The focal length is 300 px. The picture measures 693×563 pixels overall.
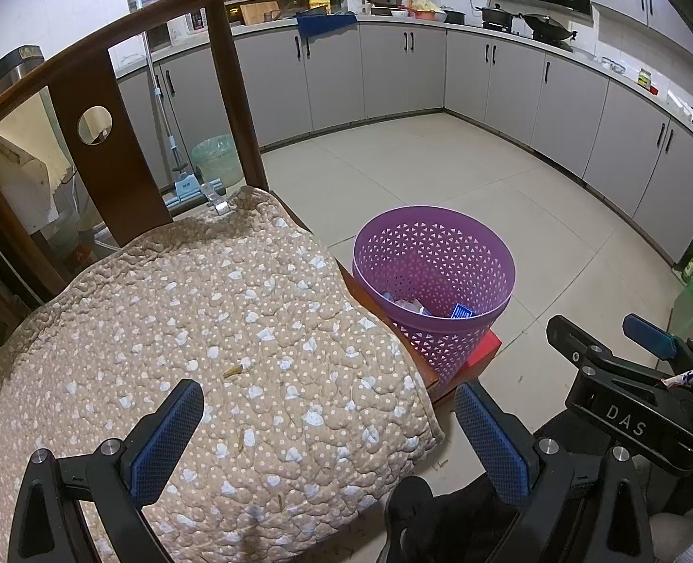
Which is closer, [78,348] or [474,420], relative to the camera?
[474,420]

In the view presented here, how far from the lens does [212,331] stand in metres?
0.281

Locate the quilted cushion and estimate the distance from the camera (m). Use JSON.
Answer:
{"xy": [176, 342], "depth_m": 0.273}

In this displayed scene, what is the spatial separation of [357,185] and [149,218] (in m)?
1.036

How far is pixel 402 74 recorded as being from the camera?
165.9 centimetres

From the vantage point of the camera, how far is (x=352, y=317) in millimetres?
277

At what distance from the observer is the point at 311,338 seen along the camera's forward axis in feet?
0.877

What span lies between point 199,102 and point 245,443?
5.117 ft

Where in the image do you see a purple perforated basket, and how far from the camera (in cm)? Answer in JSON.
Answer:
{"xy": [432, 283], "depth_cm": 51.1}

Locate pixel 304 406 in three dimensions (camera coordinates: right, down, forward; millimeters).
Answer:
(-32, 99, 220)

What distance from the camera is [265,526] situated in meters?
0.170

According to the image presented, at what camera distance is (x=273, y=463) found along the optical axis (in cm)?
19.1

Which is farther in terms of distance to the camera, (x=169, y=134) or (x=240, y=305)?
(x=169, y=134)

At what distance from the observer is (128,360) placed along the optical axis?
256 mm

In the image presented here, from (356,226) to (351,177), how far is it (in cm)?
37.3

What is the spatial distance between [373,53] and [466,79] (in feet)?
2.442

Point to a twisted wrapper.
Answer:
[684,375]

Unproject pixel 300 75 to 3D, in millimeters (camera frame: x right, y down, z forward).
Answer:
(-235, -1146, 1361)

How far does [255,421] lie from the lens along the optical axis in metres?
0.213

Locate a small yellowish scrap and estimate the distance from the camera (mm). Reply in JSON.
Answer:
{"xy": [237, 370], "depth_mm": 247}

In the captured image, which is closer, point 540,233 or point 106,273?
point 106,273
